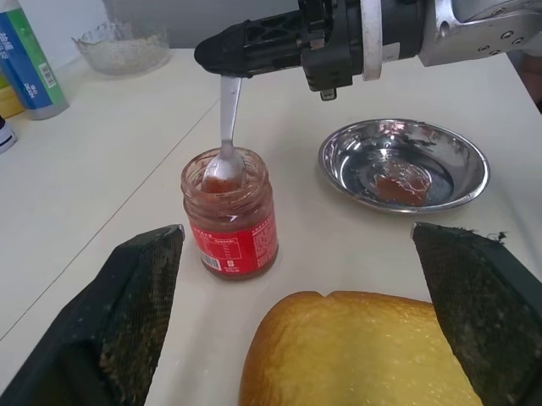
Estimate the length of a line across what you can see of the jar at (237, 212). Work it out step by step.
True size ≈ 5.4 cm
Edges: (189, 219), (273, 208)
Apparent size = √((273 − 189)² + (219 − 208)²) = 85 px
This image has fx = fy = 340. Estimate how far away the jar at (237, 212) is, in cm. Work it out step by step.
Depth = focal length × true size / apparent size = 340 × 5.4 / 85 = 21.6 cm
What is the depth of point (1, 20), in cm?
41.3
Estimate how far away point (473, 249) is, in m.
0.07
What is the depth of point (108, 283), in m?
0.07
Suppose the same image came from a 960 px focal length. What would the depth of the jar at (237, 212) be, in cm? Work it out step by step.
Depth = focal length × true size / apparent size = 960 × 5.4 / 85 = 61.0 cm
